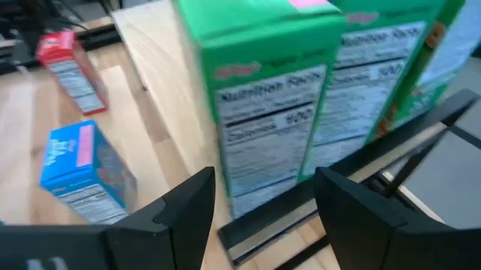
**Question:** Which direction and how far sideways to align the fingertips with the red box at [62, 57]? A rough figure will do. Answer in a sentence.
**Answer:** That's 281 mm to the left.

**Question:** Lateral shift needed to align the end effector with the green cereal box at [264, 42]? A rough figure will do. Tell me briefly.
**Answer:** Close to 5 mm to the left.

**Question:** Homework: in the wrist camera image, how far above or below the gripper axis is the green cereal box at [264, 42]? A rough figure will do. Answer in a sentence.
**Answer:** I'd say 56 mm up.

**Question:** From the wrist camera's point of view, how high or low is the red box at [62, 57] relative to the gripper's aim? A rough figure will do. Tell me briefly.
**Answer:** A correction of 40 mm up.

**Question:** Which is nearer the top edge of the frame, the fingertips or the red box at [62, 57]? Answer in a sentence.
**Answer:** The red box at [62, 57] is nearer the top of the frame than the fingertips.

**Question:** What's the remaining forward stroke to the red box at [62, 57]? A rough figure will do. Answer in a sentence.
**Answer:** That'd be 281 mm.

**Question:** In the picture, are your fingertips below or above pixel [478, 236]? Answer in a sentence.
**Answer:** In the picture, the fingertips are above pixel [478, 236].

